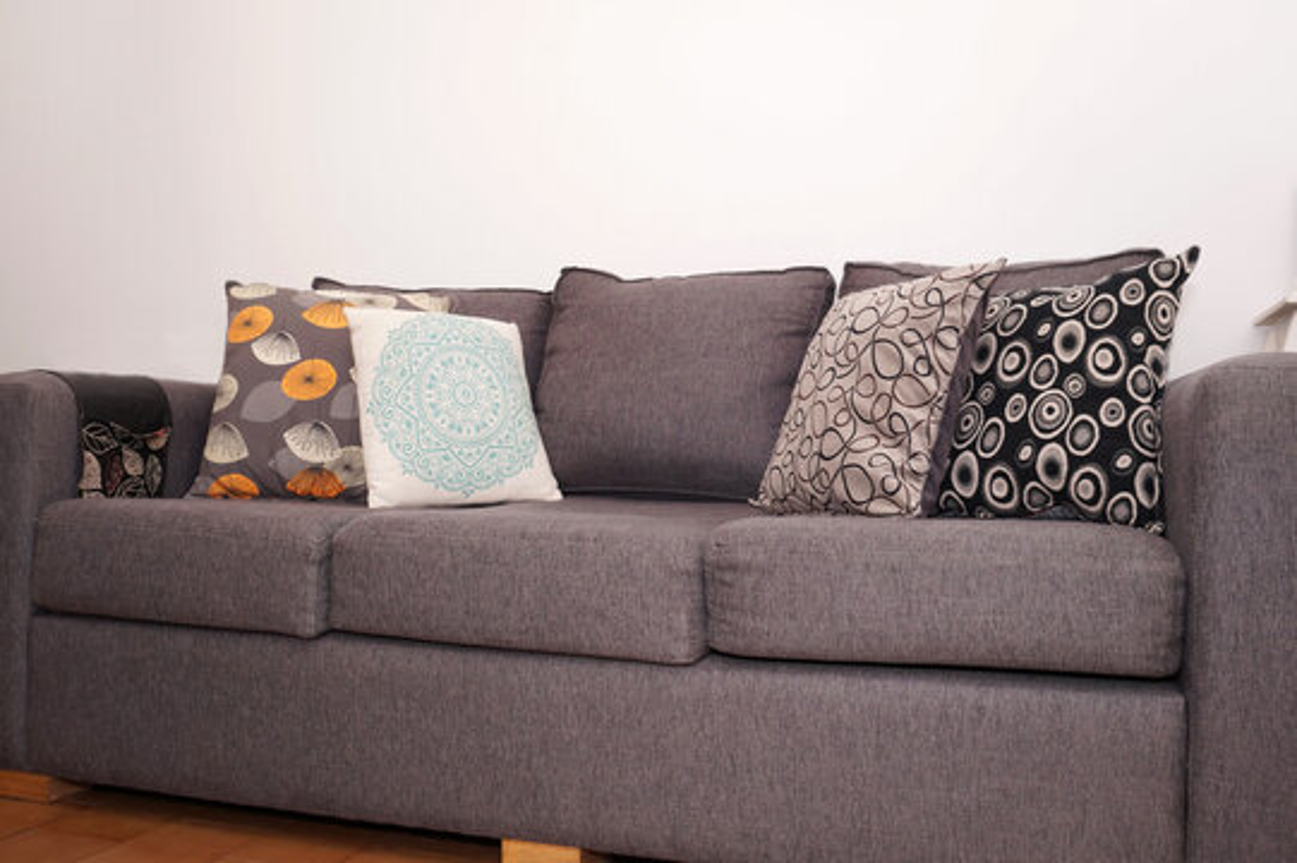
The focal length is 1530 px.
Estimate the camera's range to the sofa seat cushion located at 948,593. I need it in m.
~2.097 m.
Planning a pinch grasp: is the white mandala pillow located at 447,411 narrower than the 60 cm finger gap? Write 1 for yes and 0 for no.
1
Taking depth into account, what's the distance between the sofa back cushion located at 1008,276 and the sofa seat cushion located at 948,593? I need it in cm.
~78.3 cm.
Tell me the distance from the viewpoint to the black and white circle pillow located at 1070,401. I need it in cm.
~231.6 cm.
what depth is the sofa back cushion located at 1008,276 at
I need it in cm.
~266.8 cm.
